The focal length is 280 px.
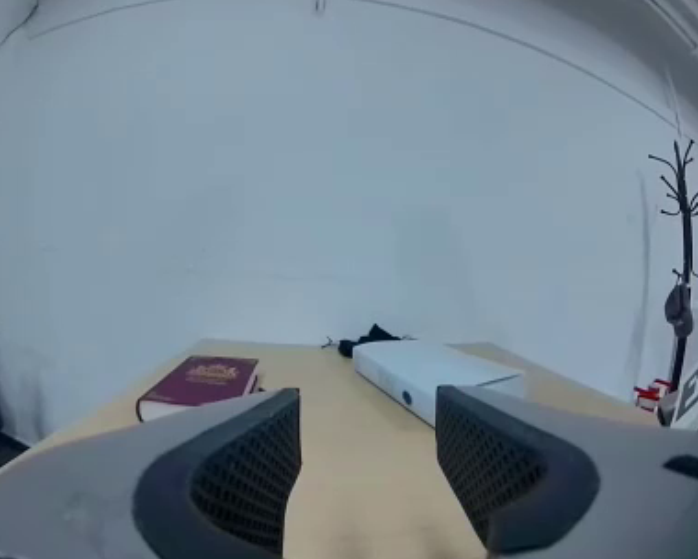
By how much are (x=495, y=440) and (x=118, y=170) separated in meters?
1.19

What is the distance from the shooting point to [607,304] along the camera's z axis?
1.01 meters

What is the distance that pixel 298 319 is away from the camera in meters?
0.88

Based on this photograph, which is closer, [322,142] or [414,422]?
[414,422]

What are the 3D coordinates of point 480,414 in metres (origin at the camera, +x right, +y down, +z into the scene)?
(0.037, 0.040, 0.072)

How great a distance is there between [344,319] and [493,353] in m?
0.49

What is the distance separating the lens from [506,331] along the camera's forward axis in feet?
3.13

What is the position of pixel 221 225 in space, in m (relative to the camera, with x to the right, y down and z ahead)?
(-0.407, -0.167, 0.833)

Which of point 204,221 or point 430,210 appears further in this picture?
point 430,210

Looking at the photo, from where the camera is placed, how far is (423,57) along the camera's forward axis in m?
0.86

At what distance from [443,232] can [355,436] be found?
71.8cm

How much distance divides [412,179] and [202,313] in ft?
2.68

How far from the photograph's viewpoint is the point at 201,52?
2.558 feet

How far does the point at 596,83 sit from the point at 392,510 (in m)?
1.95

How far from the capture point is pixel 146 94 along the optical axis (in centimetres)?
77.0

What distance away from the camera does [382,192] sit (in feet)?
2.88

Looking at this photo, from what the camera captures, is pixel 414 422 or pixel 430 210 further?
pixel 430 210

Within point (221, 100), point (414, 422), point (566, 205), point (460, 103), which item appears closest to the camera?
point (414, 422)

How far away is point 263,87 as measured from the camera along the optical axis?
815 millimetres

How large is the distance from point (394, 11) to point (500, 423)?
1.38 metres

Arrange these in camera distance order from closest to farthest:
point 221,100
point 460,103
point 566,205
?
point 221,100 → point 460,103 → point 566,205

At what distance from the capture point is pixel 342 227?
0.87 metres

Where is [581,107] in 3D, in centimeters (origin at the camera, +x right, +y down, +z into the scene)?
(113.4, -82.5, 94.4)
